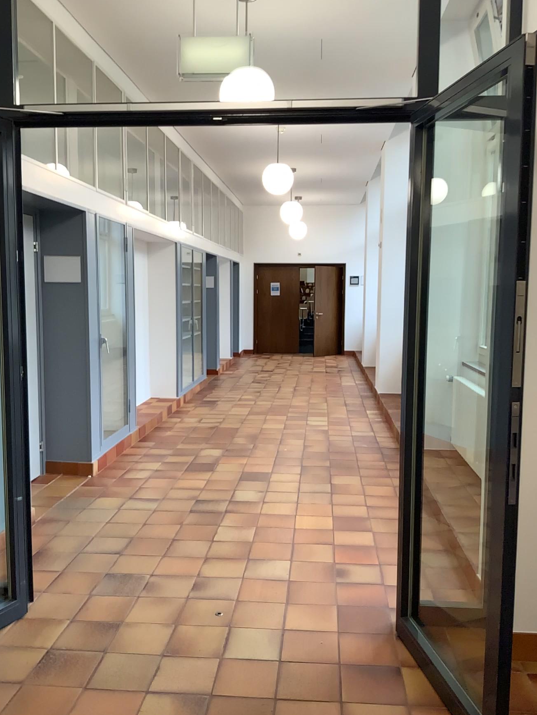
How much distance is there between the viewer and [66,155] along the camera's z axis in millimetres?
4969

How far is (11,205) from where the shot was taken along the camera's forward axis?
3.03m

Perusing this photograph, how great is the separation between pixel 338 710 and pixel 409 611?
0.65 metres

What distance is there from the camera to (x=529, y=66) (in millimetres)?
2006

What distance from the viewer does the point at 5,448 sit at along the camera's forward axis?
144 inches

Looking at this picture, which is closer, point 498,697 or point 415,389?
point 498,697

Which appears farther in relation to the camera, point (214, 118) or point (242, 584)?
point (242, 584)

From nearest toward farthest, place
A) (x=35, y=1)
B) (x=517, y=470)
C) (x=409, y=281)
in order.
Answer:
(x=517, y=470), (x=409, y=281), (x=35, y=1)

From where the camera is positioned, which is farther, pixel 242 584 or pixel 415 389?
pixel 242 584

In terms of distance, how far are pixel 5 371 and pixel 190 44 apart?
187 cm

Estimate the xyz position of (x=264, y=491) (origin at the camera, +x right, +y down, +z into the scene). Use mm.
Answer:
(-32, 998, 4898)

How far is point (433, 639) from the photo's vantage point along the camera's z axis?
2801mm

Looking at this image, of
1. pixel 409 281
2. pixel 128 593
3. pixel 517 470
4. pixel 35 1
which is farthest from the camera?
pixel 35 1

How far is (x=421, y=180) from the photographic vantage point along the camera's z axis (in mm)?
2803

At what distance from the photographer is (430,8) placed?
280cm

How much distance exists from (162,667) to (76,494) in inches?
93.3

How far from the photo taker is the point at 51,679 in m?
2.61

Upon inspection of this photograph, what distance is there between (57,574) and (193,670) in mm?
1182

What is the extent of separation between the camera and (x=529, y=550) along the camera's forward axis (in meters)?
2.67

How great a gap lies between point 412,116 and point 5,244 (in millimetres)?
1906

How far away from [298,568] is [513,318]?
85.7 inches

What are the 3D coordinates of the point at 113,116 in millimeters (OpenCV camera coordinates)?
(-693, -1079, 2919)

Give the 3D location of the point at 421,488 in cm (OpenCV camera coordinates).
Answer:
(103, 88, 441)
